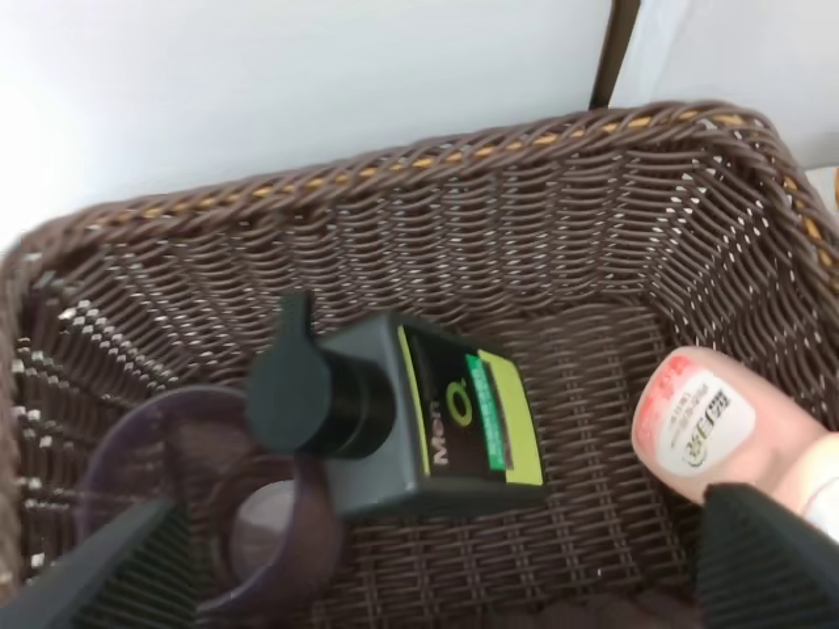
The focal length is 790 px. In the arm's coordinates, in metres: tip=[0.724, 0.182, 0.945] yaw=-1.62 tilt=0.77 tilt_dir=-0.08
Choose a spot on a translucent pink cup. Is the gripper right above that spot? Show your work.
Translucent pink cup: at (197, 503)
Going straight down, the gripper lands at: (419, 583)
Offset right in the picture ≈ -0.094 m
Offset up in the picture ≈ 0.033 m
Picture right, in the arm's axes = (cos(yaw), sin(yaw)) = (cos(-1.62), sin(-1.62)) = (-0.049, -0.999)
Picture up, in the arm's axes = (-sin(yaw), cos(yaw)) = (0.999, -0.049)
Move = offset right × picture right + offset up × picture up = -0.094 × (-0.049, -0.999) + 0.033 × (0.999, -0.049) = (0.038, 0.092) m
New position = tip + move = (0.724, 0.182) + (0.038, 0.092) = (0.762, 0.274) m
Distance to move = √(0.038² + 0.092²) = 0.100 m
Lined up (within 0.02 m)? 0.100 ≥ 0.02, so no
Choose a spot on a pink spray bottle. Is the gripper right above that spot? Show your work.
Pink spray bottle: at (713, 425)
Going straight down, the gripper lands at: (419, 583)
Offset right in the picture ≈ 0.101 m
Offset up in the picture ≈ 0.048 m
Picture right, in the arm's axes = (cos(yaw), sin(yaw)) = (cos(-1.62), sin(-1.62)) = (-0.049, -0.999)
Picture up, in the arm's axes = (-sin(yaw), cos(yaw)) = (0.999, -0.049)
Move = offset right × picture right + offset up × picture up = 0.101 × (-0.049, -0.999) + 0.048 × (0.999, -0.049) = (0.043, -0.103) m
New position = tip + move = (0.724, 0.182) + (0.043, -0.103) = (0.767, 0.079) m
Distance to move = √(0.043² + (-0.103)²) = 0.112 m
Lined up (within 0.02 m)? 0.112 ≥ 0.02, so no
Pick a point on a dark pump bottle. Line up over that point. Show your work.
Dark pump bottle: at (393, 414)
Going straight down, the gripper lands at: (419, 583)
Offset right in the picture ≈ -0.009 m
Offset up in the picture ≈ 0.045 m
Picture right, in the arm's axes = (cos(yaw), sin(yaw)) = (cos(-1.62), sin(-1.62)) = (-0.049, -0.999)
Picture up, in the arm's axes = (-sin(yaw), cos(yaw)) = (0.999, -0.049)
Move = offset right × picture right + offset up × picture up = -0.009 × (-0.049, -0.999) + 0.045 × (0.999, -0.049) = (0.045, 0.007) m
New position = tip + move = (0.724, 0.182) + (0.045, 0.007) = (0.769, 0.189) m
Distance to move = √(0.045² + 0.007²) = 0.046 m
Lined up already (within 0.02 m)? 0.046 ≥ 0.02, so no
